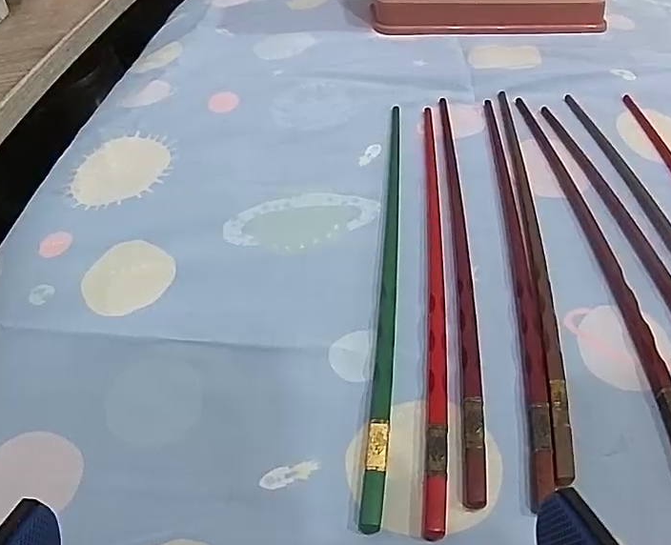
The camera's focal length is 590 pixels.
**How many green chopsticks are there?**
There is one green chopstick.

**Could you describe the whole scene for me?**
Several long, thin chopsticks in green, red, dark red and brown are laid out on the right side of a light blue cloth printed with planets and little rockets. The base of a reddish-pink object sits at the far edge of the view, and the dark blue tips of a gripper poke in at the bottom corners.

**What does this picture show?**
It shows a row of colorful chopsticks spread out on a space-themed blue tablecloth, seen from a gripper's camera.

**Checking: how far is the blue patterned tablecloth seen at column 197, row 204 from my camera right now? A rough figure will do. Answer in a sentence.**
The blue patterned tablecloth seen at column 197, row 204 sits about 12in away.

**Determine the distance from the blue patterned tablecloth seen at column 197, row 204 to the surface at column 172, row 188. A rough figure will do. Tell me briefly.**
About 1in apart.

